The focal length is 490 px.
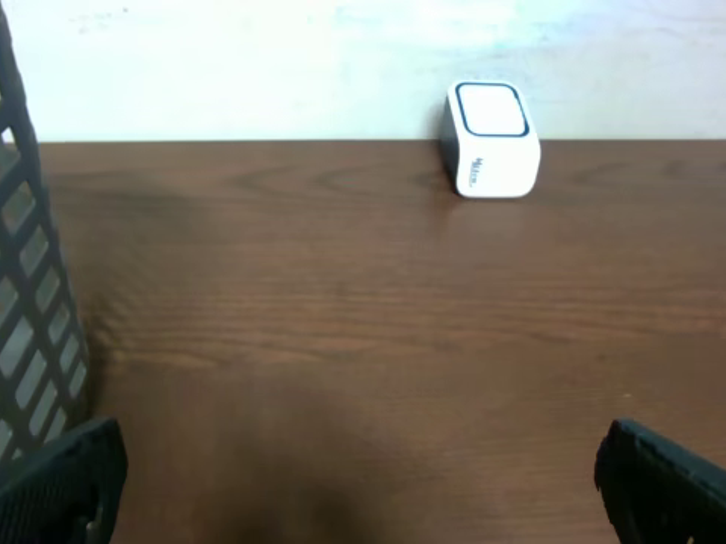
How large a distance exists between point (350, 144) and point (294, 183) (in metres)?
0.111

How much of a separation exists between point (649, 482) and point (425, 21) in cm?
53.9

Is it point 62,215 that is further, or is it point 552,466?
point 62,215

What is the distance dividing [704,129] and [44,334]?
2.555 ft

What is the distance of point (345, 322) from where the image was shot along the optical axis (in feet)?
1.250

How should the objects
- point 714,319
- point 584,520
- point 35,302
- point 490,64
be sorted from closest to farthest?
point 35,302
point 584,520
point 714,319
point 490,64

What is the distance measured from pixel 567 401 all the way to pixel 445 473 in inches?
4.31

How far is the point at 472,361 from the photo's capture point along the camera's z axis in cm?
36.3

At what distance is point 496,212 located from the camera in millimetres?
511

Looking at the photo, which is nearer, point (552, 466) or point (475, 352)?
point (552, 466)

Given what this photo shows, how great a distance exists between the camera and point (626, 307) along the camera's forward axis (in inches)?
16.58

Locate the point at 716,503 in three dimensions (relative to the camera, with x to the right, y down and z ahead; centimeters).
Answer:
(4.8, 3.2, 6.7)

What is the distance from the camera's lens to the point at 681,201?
55.9 centimetres

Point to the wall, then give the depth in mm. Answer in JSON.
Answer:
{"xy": [248, 61], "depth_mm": 527}

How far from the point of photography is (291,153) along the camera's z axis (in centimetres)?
57.0

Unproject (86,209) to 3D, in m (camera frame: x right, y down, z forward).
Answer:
(-0.262, -0.059, 0.461)

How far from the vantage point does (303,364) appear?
34.8 centimetres

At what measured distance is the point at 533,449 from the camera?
1.029ft
